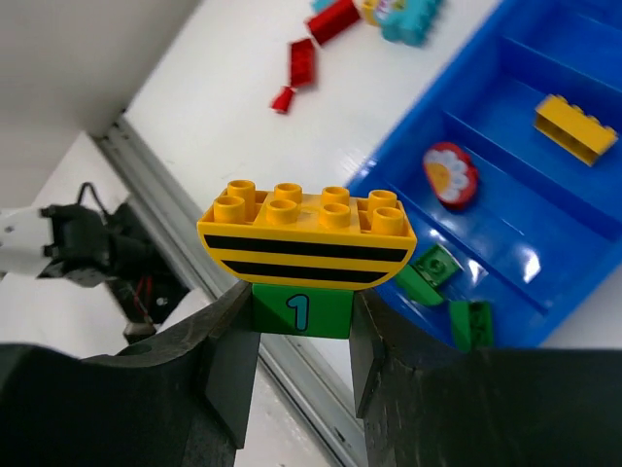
sensor-to-surface at 374,130 distance - 44.1 centimeters.
closer: the surface at 225,413 or the surface at 41,221 - The surface at 225,413.
lens-to-surface at 428,447 distance - 4.8 centimeters.
direct distance the surface at 153,53–the surface at 225,413 - 72.2 centimeters.
range to the surface at 214,48 - 58.0 centimeters.
more remote of the surface at 153,53 and the surface at 579,285 - The surface at 153,53.
